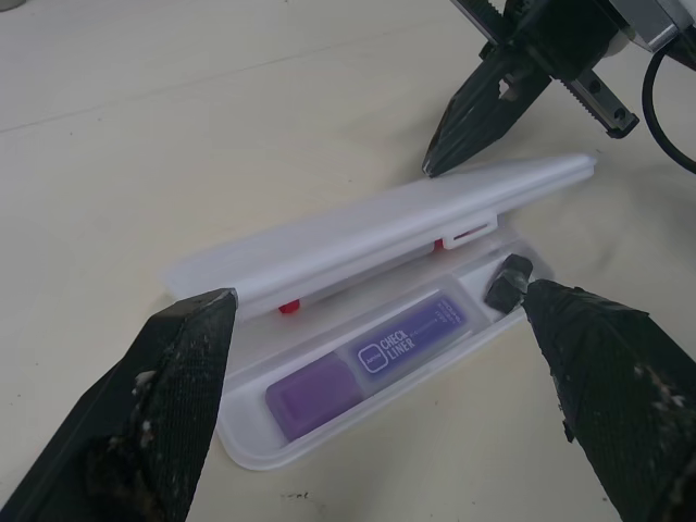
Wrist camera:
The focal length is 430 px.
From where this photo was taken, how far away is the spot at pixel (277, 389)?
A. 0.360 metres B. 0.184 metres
B.
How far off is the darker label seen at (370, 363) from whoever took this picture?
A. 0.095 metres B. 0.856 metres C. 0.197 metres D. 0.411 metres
C.
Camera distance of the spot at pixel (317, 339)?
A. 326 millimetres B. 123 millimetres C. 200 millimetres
C.
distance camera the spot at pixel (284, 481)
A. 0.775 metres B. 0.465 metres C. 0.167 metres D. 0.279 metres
C.
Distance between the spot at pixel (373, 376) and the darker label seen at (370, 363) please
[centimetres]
0.6 centimetres.
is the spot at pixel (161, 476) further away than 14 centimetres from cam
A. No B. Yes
A.
